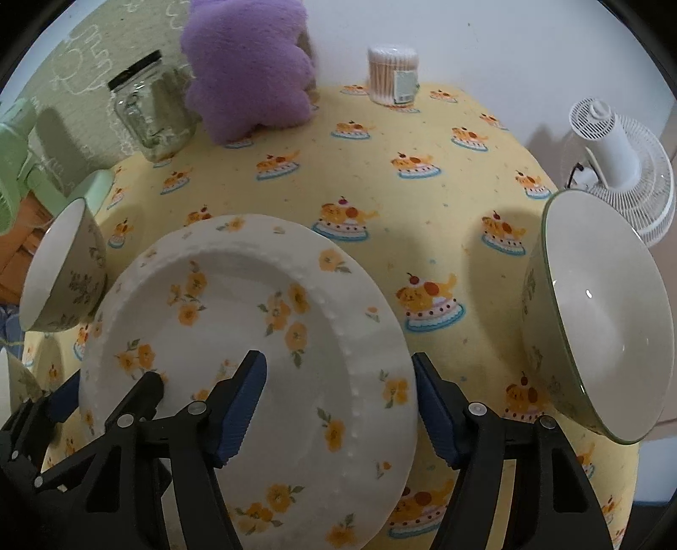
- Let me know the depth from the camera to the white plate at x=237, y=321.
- 14.0 centimeters
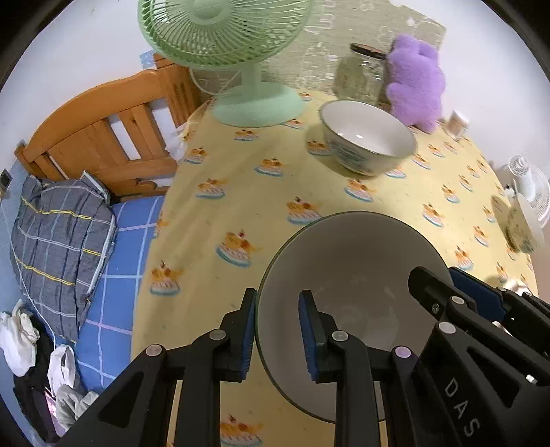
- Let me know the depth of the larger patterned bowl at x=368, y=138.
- 25.2 centimeters
